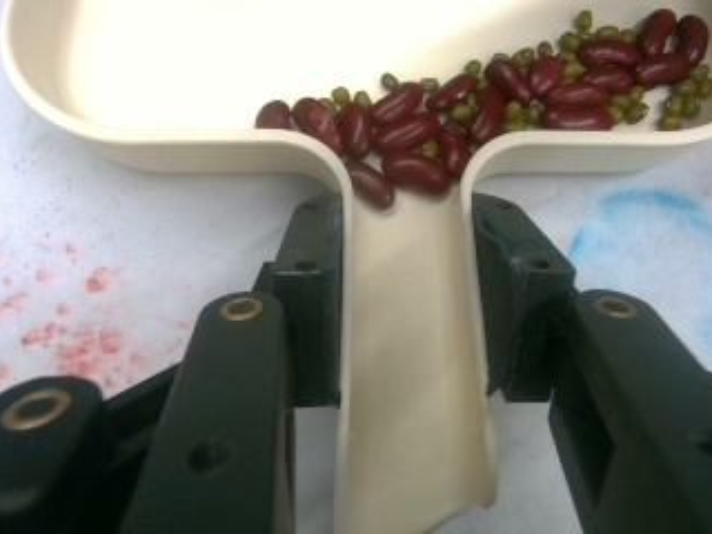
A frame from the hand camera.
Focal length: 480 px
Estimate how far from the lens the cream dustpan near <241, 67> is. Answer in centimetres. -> Looks like 11.8 cm.
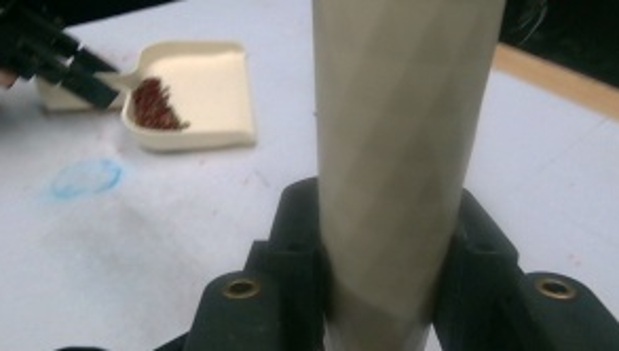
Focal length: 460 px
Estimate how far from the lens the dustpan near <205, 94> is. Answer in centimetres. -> Looks like 43.8 cm.
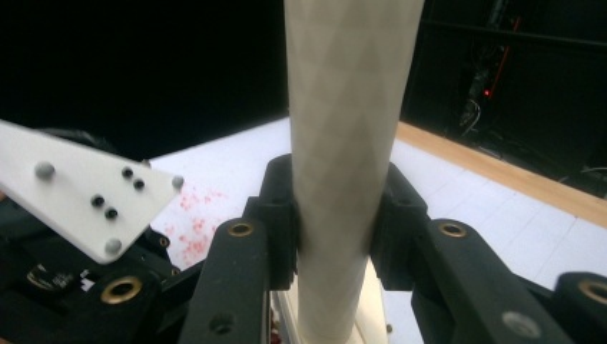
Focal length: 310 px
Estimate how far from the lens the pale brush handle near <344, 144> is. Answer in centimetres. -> Looks like 6.6 cm.
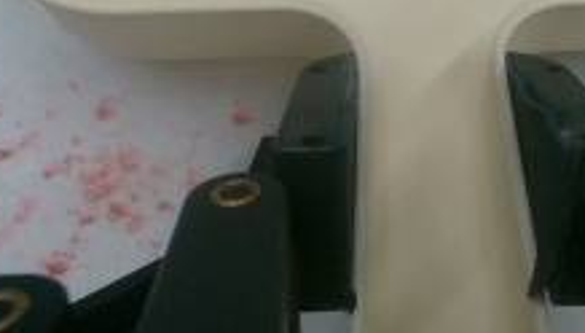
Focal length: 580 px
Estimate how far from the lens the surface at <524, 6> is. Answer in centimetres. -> Looks like 9.2 cm.
